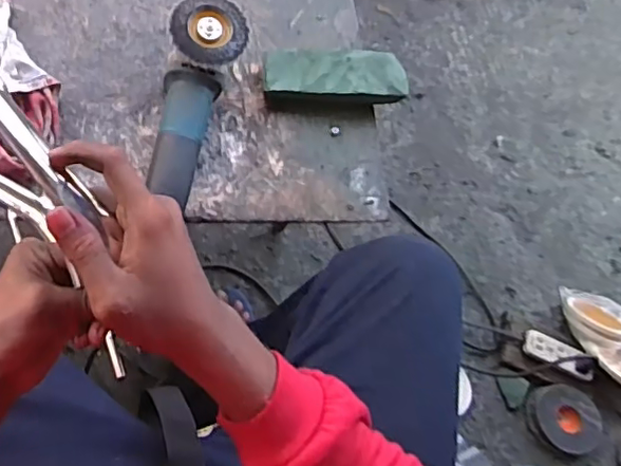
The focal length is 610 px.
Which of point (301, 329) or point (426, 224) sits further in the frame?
point (426, 224)

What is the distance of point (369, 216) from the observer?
29.89 inches

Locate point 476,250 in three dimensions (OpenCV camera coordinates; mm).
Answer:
(299, 20, 1280)

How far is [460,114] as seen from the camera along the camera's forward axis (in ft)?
4.43

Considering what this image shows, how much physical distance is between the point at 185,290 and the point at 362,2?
1.19 m

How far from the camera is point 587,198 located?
1.38 meters

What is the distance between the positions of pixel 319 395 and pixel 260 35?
1.709 ft

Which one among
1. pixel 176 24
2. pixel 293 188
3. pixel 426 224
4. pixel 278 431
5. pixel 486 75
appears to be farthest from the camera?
pixel 486 75

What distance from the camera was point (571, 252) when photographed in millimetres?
1329

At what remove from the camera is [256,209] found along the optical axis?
28.83 inches

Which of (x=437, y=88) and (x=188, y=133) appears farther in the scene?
(x=437, y=88)

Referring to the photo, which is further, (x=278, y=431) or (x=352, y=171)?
(x=352, y=171)

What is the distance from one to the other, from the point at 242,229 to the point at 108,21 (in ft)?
1.69

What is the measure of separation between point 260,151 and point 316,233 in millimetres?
453

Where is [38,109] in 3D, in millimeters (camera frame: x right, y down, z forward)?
(-318, -142, 654)

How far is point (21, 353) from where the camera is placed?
1.199 feet

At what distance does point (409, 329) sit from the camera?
64.6 centimetres

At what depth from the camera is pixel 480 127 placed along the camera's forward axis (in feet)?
4.44

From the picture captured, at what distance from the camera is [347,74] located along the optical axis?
2.513 ft

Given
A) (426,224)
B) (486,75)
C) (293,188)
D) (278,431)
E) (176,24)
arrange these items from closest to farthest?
(278,431)
(176,24)
(293,188)
(426,224)
(486,75)

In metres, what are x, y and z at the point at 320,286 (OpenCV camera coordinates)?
(0.006, 0.055, 0.719)

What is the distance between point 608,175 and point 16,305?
1304 mm

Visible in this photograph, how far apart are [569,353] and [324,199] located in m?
0.63
